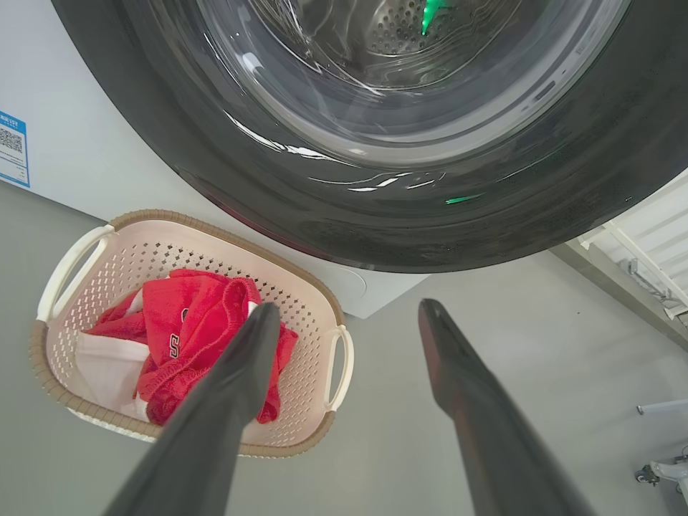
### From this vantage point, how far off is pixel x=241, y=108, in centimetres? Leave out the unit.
34.1

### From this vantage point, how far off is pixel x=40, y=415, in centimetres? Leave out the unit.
34.9

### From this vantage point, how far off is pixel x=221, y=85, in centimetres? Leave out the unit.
33.2

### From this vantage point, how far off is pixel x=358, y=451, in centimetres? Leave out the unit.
55.1

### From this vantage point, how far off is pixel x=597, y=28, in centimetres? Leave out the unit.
26.7

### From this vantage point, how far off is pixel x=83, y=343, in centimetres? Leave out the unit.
36.7

